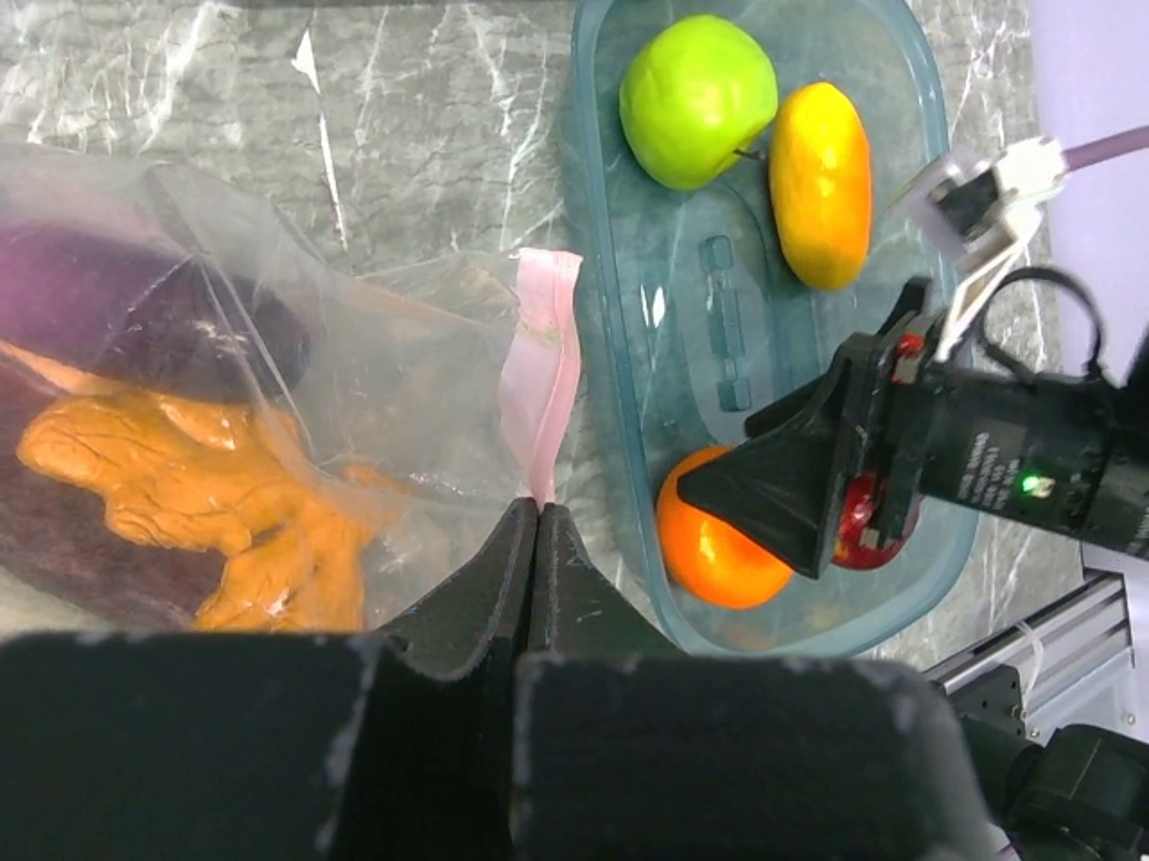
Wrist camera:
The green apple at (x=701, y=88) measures 8 cm across.
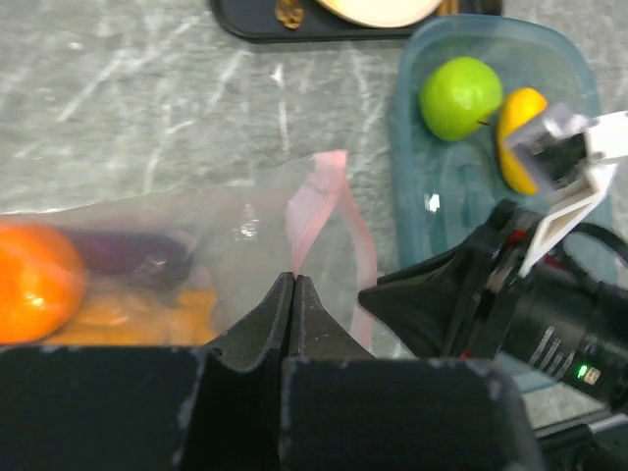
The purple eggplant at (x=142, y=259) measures 4 cm across.
